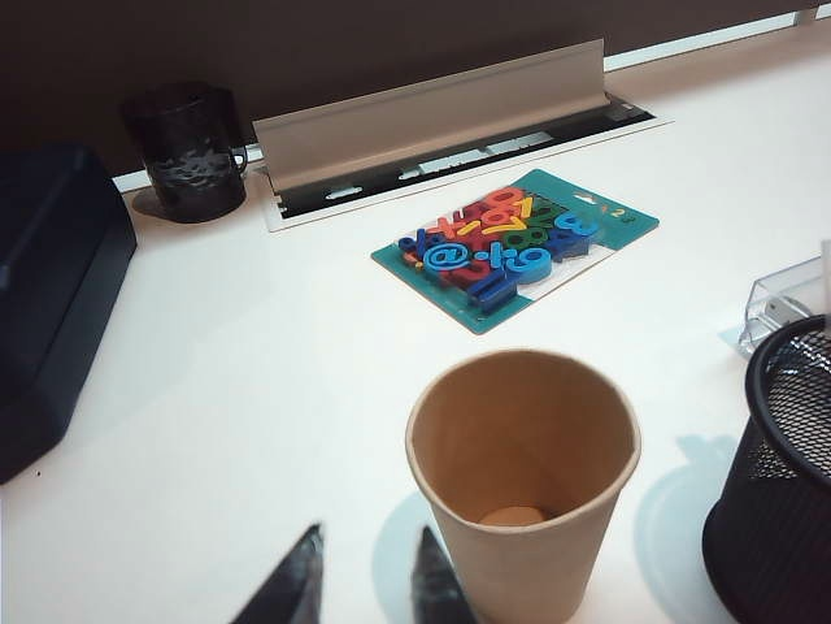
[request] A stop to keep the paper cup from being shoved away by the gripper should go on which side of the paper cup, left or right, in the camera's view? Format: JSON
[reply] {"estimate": "right"}
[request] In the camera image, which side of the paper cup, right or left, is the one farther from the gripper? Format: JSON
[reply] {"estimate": "right"}
